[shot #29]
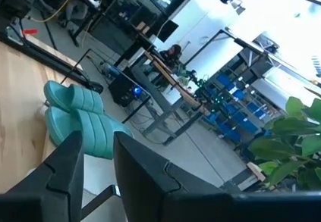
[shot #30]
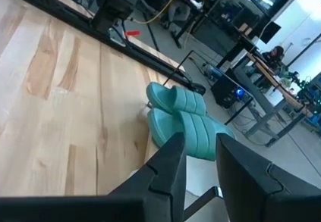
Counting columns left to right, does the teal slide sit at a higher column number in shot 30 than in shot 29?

yes

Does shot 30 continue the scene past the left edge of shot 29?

yes

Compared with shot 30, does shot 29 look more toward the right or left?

right

